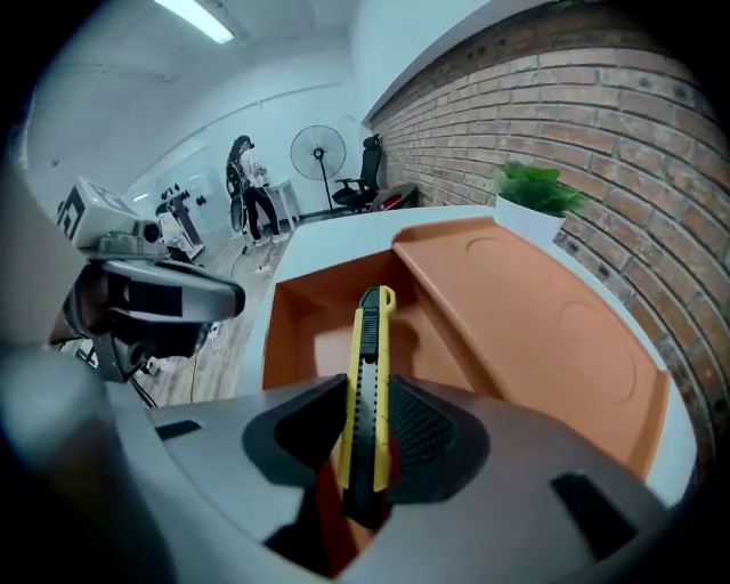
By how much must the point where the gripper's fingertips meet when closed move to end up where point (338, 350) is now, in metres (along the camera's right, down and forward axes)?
(-0.020, 0.003, 0.052)

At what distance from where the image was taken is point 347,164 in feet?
7.820

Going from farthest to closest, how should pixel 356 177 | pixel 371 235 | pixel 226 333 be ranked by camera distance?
pixel 356 177
pixel 226 333
pixel 371 235

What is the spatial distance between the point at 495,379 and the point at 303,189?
10.602ft

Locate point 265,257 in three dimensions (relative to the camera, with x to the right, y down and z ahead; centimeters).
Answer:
(-130.0, -44.5, 200.7)

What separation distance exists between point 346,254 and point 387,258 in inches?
5.62

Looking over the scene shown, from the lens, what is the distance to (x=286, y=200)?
253.4 cm

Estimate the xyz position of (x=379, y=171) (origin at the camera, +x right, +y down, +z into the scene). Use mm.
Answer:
(168, -1578, 1991)

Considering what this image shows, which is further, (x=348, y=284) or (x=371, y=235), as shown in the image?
(x=371, y=235)

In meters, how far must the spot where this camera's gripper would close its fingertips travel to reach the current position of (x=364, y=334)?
0.027

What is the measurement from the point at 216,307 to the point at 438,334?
0.587 ft

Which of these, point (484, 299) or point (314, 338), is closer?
point (484, 299)

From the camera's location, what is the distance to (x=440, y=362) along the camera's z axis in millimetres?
134

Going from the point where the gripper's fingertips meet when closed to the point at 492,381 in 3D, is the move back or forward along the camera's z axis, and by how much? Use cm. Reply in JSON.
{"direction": "back", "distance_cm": 3.6}

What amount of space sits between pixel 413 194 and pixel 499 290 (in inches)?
50.81

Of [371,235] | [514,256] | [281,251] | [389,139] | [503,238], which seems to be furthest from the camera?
[281,251]

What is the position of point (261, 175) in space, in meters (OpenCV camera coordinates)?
(-1.652, -1.846, 2.167)

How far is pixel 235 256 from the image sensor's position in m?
2.197

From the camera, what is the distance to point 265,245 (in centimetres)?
225.4

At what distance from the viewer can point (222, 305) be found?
0.311ft

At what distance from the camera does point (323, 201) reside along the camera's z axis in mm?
2710

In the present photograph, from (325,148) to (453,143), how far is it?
2.249 m

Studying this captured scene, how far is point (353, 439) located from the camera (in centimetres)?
8.6

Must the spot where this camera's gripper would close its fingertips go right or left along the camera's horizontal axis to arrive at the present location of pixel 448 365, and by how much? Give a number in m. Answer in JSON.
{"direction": "right", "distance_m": 0.076}

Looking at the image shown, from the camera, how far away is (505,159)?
423 millimetres

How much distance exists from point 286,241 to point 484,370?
2579mm

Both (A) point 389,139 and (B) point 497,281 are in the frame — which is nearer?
(B) point 497,281
